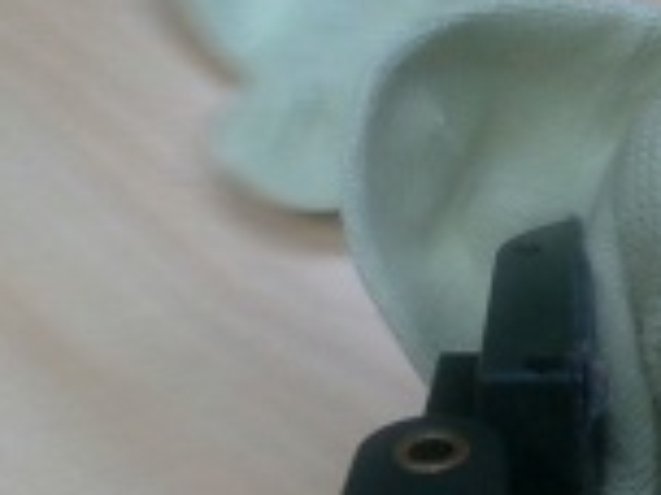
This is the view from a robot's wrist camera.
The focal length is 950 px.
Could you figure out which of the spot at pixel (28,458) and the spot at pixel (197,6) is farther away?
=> spot at pixel (197,6)
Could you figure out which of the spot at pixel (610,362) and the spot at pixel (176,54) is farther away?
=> spot at pixel (176,54)
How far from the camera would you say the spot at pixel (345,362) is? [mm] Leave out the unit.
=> 190
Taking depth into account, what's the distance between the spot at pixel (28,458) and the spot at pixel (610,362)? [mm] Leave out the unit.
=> 130
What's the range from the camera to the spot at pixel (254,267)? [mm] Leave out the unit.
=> 201
